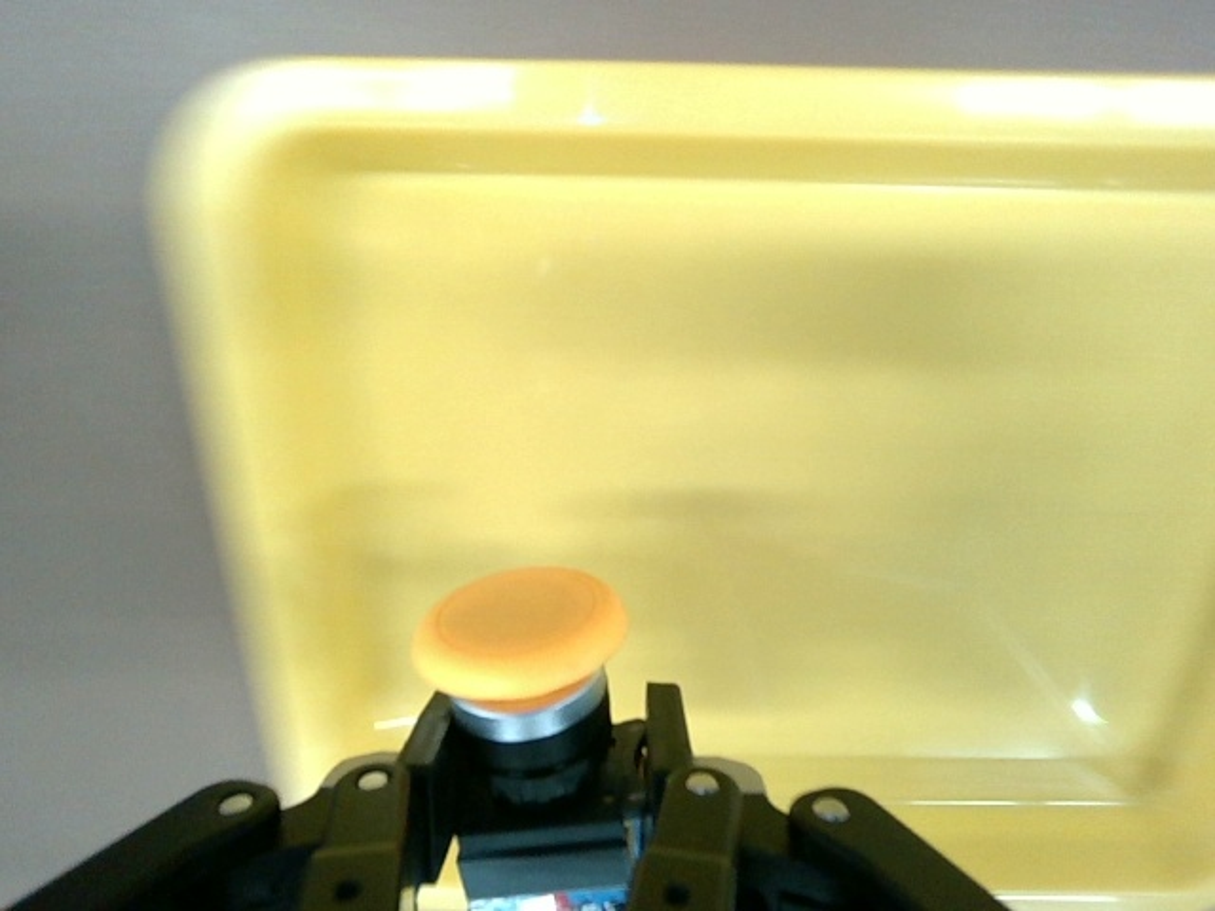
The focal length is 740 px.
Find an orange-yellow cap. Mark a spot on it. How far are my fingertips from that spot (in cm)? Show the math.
Where the fingertips would meet: at (563, 725), depth ≈ 16.4 cm
Orange-yellow cap: at (517, 636), depth ≈ 14.3 cm
Ahead = object depth − fingertip depth = 14.3 − 16.4 = -2.1 cm
Right of the fingertips ≈ -0.8 cm
Down from the fingertips ≈ -2.5 cm
Straight-line distance = √(ahead² + right² + down²) = √((-2.1)² + (-0.8)² + (-2.5)²) = 3.4 cm
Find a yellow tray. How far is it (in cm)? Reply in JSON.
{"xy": [828, 359], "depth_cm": 20.8}
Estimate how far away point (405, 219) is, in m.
0.193
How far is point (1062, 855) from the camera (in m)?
0.262
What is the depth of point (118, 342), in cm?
20.7
